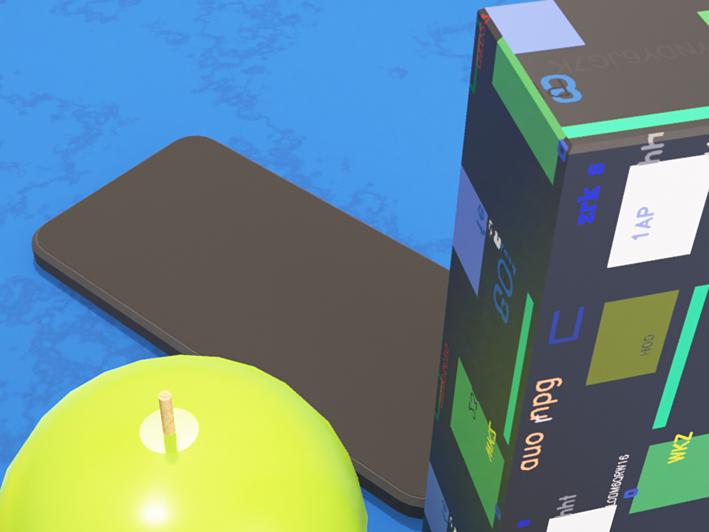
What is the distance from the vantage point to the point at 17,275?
36.8cm

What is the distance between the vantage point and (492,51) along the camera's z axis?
180 millimetres

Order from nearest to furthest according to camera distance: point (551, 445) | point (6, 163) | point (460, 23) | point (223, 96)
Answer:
point (551, 445) → point (6, 163) → point (223, 96) → point (460, 23)

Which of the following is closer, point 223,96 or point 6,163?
point 6,163

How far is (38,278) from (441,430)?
0.170m

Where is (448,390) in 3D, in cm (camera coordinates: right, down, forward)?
(1.8, 2.4, 23.5)

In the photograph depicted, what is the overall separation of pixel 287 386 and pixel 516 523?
2.54 inches

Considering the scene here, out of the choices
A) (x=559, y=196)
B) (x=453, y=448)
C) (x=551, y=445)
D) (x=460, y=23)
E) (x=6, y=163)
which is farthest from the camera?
(x=460, y=23)

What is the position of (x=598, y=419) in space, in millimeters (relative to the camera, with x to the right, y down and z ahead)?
(41, 26, 201)

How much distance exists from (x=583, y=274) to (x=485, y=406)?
0.150ft

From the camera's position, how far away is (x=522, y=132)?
173 mm

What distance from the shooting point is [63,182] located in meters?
0.402

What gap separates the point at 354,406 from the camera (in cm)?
32.3

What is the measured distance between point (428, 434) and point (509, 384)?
0.399ft

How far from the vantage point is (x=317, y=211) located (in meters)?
0.381

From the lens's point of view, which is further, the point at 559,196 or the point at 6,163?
the point at 6,163

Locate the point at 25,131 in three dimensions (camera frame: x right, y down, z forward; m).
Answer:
(-0.116, -0.047, 0.422)

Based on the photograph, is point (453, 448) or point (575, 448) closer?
point (575, 448)

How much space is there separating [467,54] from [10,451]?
0.238 metres

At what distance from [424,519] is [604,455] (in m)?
0.075

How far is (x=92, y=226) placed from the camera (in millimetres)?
373

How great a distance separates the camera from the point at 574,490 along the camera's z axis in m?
0.214

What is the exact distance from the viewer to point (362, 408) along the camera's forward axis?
322mm
